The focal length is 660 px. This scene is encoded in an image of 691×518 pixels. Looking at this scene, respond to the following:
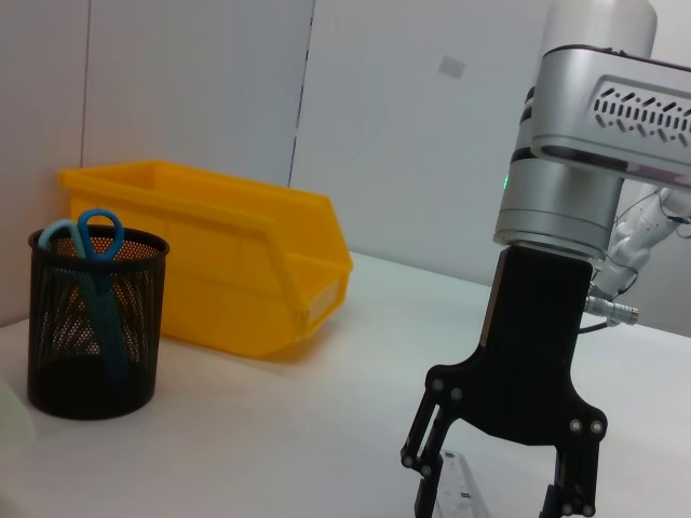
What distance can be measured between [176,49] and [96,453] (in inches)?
16.12

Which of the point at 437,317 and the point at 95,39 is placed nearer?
the point at 95,39

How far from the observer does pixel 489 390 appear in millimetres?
298

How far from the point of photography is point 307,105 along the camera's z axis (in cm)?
90.6

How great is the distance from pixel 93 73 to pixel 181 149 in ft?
0.496

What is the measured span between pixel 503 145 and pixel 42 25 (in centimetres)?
54.8

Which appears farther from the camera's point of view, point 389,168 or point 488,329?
point 389,168

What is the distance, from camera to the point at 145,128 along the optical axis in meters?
0.624

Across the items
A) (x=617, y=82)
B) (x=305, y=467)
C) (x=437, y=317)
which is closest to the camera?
(x=617, y=82)

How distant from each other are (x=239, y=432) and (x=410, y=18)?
0.608m

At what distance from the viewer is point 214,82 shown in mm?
712

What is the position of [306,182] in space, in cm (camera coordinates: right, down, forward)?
(-4.6, -11.2, 93.2)

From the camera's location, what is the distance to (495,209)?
2.794 feet

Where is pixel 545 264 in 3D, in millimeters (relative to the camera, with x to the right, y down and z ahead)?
(92, 1, 292)

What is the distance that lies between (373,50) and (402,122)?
0.329ft

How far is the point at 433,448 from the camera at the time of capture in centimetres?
31.1

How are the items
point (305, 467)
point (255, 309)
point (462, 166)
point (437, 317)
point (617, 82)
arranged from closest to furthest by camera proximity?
point (617, 82)
point (305, 467)
point (255, 309)
point (437, 317)
point (462, 166)

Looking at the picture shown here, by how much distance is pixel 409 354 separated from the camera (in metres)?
0.593

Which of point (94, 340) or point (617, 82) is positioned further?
point (94, 340)

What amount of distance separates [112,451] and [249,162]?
1.656ft

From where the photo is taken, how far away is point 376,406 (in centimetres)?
48.6

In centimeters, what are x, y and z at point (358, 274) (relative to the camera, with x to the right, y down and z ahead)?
(2.5, 1.6, 81.8)

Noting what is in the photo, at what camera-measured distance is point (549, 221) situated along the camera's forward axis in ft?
0.947
